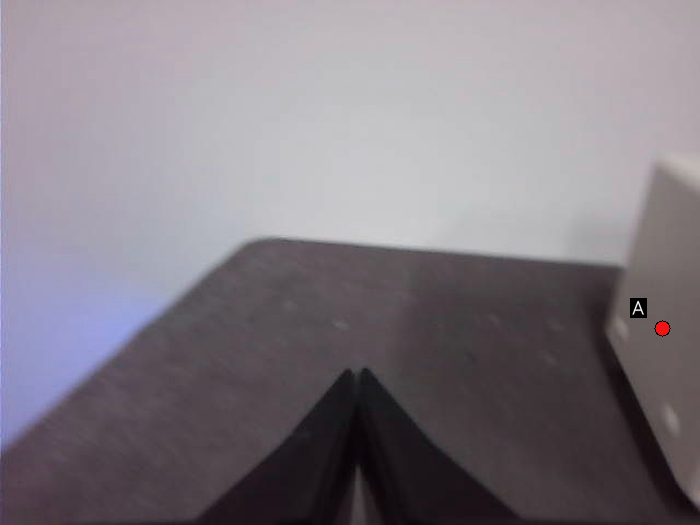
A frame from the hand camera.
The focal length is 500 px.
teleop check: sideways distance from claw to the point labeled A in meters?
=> About 0.221 metres to the right, I think.
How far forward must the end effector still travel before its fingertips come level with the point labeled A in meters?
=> Approx. 0.220 metres.
